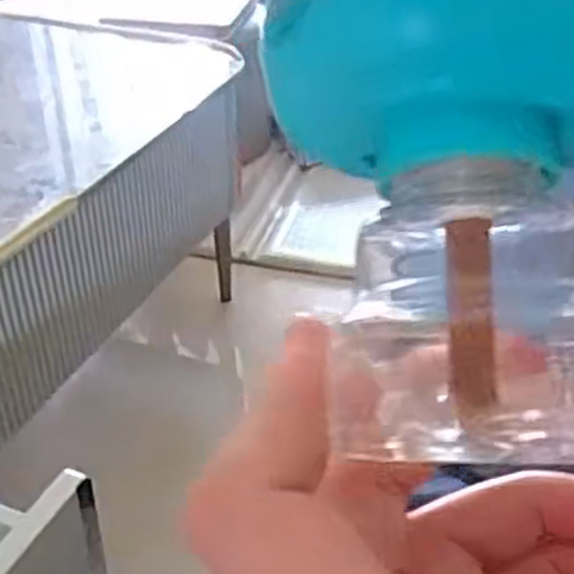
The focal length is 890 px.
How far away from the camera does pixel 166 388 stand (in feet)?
4.280

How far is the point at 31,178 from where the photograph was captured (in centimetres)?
91.6

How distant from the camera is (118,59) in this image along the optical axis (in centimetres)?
127.8

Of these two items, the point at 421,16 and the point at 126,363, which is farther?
the point at 126,363

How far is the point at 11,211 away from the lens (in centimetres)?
86.6

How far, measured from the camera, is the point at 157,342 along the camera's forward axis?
1351 mm

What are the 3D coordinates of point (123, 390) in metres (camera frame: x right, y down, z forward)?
(-0.238, 0.150, 1.277)

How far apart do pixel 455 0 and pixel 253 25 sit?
1.530m

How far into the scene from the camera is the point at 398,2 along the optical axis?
0.433ft

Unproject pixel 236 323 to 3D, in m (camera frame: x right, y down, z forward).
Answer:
(-0.081, 0.058, 1.422)

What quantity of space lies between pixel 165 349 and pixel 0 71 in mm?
458

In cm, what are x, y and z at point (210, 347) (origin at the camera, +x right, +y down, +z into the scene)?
(-12.0, 9.3, 137.5)

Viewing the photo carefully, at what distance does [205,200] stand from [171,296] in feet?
0.899

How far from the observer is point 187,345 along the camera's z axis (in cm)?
136.9

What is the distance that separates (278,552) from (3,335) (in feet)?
2.571

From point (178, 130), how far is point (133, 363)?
1.357 feet

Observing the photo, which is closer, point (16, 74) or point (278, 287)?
point (16, 74)

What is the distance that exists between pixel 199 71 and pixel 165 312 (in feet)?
1.185

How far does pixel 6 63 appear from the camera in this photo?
1.223m

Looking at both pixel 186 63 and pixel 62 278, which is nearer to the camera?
pixel 62 278

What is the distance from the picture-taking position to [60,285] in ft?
3.036

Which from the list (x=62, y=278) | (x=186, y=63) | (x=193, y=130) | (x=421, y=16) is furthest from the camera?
(x=186, y=63)

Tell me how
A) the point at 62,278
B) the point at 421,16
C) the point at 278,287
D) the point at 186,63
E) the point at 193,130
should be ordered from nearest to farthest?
the point at 421,16, the point at 62,278, the point at 193,130, the point at 186,63, the point at 278,287
